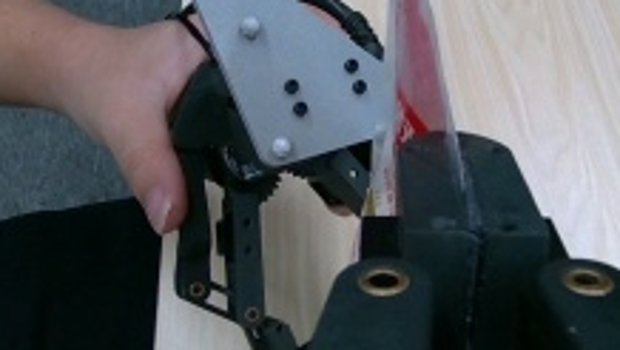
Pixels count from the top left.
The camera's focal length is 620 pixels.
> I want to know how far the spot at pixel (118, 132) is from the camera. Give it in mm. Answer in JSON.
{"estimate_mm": 238}
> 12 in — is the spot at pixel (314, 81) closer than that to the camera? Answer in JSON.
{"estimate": true}
